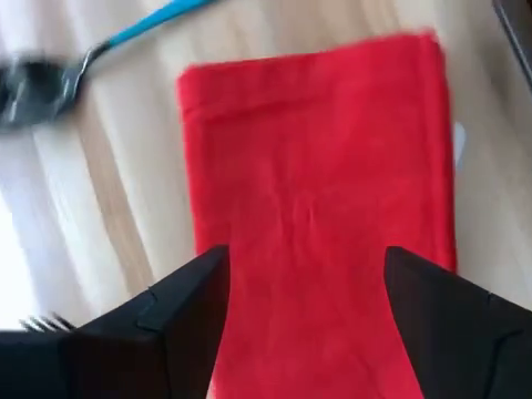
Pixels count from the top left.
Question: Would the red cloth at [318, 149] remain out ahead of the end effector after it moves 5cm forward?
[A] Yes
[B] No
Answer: [A] Yes

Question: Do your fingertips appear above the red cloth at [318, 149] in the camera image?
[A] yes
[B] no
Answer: [B] no

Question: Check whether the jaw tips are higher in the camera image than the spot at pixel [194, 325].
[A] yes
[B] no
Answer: [A] yes

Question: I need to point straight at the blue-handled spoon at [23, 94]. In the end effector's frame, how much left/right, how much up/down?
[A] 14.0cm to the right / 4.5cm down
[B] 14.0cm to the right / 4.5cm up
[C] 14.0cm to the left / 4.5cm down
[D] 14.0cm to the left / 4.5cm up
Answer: [D] 14.0cm to the left / 4.5cm up

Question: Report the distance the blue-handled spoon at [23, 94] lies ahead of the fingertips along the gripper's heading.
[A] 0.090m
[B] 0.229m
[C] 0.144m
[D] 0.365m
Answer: [A] 0.090m

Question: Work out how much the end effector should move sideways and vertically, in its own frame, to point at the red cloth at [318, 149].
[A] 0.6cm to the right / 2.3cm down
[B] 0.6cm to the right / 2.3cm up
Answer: [B] 0.6cm to the right / 2.3cm up

